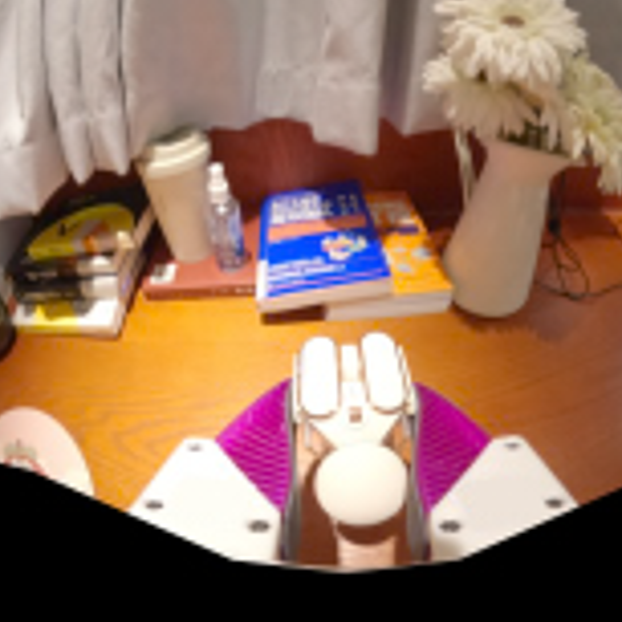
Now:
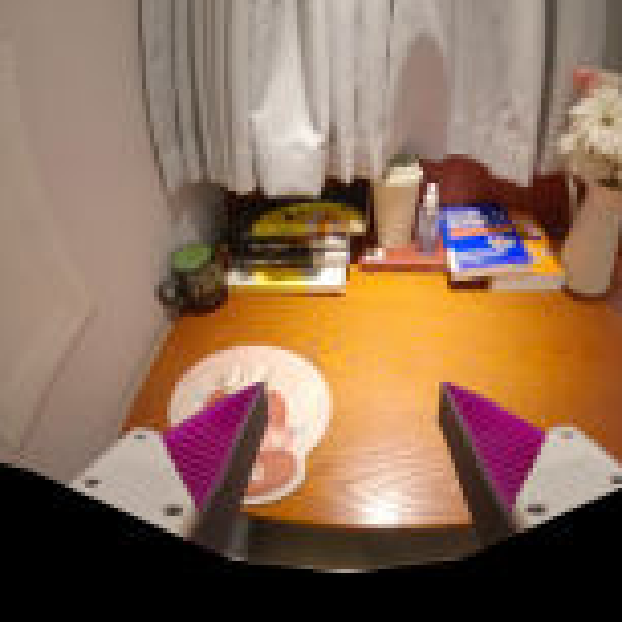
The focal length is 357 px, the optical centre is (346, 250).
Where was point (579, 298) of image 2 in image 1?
[479, 323]
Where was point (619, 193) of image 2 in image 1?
[544, 155]
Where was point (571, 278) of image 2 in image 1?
[464, 293]
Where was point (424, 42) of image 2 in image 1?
out of view
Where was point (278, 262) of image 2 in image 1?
[52, 294]
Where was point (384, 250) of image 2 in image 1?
[176, 267]
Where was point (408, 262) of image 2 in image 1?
[205, 284]
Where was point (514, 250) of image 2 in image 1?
[363, 256]
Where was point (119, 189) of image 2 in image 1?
out of view
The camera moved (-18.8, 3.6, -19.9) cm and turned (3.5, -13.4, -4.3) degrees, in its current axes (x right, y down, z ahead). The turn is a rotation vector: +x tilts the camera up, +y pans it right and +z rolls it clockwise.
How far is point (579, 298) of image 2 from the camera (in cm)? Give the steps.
Match in image 1: (479, 323)
Lens distortion: too large to triangulate
Depth ≈ 55.0 cm
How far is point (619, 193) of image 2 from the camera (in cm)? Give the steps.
Match in image 1: (544, 155)
Lens distortion: too large to triangulate
Depth ≈ 43.2 cm
